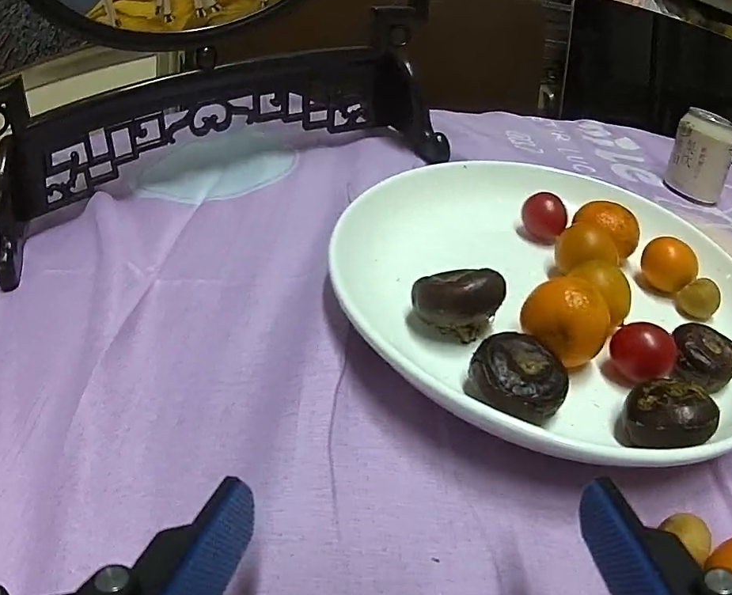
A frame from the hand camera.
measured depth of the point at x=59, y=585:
12.8 cm.
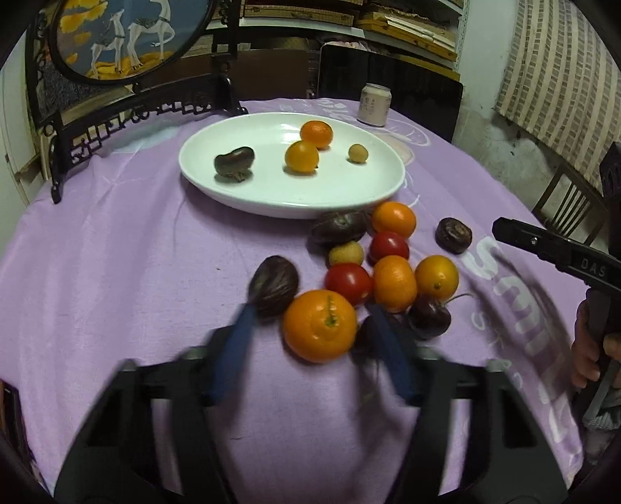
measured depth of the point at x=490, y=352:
13.3 cm.
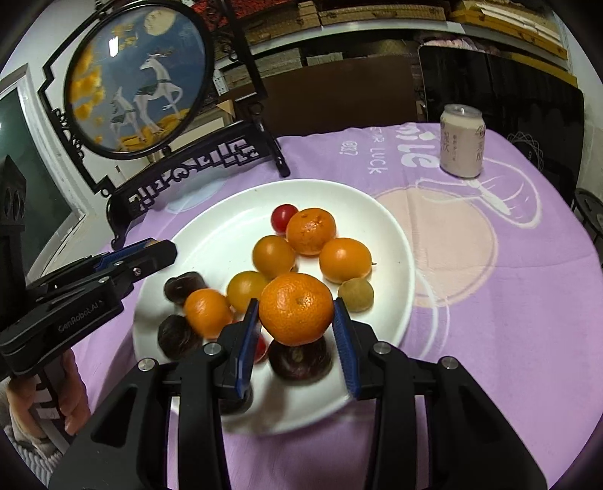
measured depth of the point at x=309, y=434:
11.4 cm.
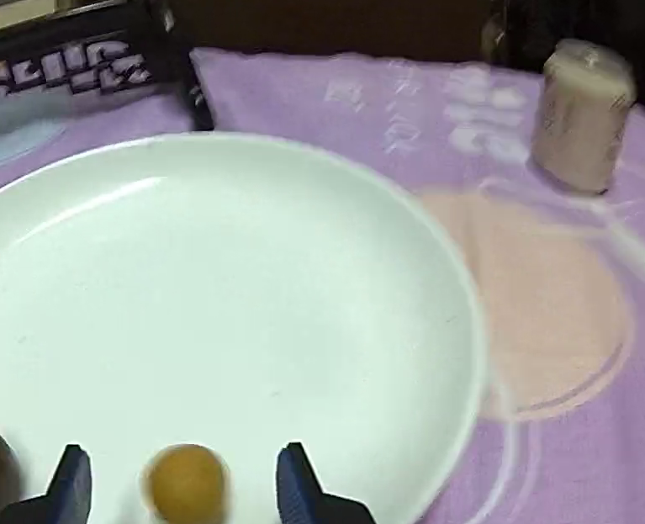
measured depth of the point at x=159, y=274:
23.4 cm.
